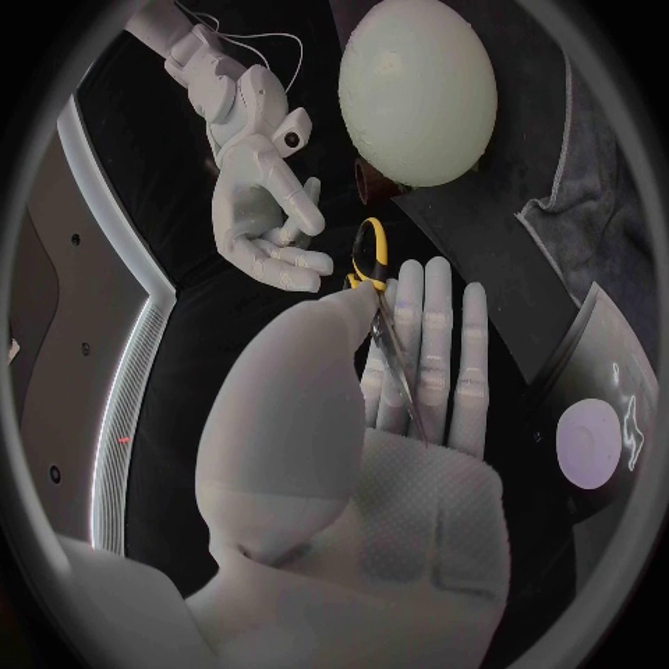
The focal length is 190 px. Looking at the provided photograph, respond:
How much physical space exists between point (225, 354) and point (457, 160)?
2.950 ft

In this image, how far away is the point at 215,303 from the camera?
96.4 cm

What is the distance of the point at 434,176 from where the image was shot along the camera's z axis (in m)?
0.143

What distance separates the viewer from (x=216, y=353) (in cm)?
77.3

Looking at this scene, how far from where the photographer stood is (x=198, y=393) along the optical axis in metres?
0.689

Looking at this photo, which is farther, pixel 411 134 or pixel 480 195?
pixel 480 195

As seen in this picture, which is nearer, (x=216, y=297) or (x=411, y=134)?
(x=411, y=134)

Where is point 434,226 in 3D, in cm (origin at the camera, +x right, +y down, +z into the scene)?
(19.2, -16.6, 32.2)

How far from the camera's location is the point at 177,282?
1.102 metres

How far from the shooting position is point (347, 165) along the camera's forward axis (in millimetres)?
903

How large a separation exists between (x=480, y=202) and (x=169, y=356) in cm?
141.0

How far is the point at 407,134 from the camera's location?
119 mm

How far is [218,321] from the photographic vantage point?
879mm

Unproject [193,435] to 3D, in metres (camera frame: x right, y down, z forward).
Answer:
(-0.581, 0.336, 0.593)

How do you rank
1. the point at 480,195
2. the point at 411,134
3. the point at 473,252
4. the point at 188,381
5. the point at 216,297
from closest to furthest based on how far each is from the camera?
the point at 411,134
the point at 480,195
the point at 473,252
the point at 188,381
the point at 216,297

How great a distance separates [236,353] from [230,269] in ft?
1.886

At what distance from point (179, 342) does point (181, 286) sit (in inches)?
17.97

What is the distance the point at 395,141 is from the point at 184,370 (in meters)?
1.098

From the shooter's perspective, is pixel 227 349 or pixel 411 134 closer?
pixel 411 134

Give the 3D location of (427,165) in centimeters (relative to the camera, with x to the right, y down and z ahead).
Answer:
(8.2, -12.1, 13.5)

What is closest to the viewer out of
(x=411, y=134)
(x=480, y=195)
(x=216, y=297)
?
(x=411, y=134)

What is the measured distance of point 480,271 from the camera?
0.232m

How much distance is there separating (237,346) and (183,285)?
2.879 feet
